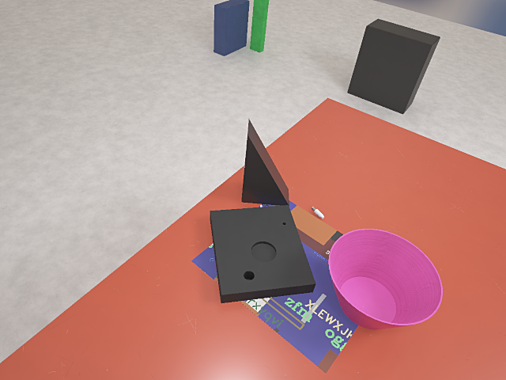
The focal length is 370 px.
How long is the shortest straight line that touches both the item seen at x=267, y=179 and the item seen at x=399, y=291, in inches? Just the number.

7

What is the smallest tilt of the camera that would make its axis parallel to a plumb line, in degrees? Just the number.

47

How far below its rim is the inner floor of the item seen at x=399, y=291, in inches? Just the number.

3

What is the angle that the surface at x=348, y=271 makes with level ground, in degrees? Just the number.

66

